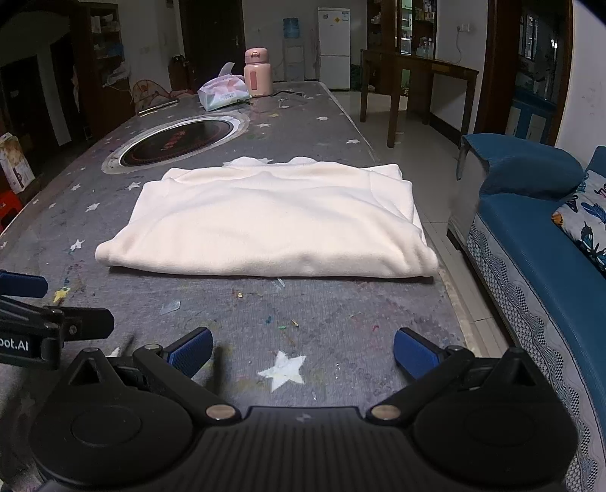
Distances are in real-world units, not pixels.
The Euclidean distance from point <539, 325> to point <160, 288> measures 88.7 cm.
Comparing point <212, 162> and point <160, 288>, the more distant object is point <212, 162>.
Seen from the camera, of point <539, 325> and point <282, 299> the further one is point <539, 325>.
In this image, the depth of point <349, 52> is roughly 336.3 cm.
Of point <211, 177> and point <415, 143>, the more distant from the viewpoint is point <415, 143>.
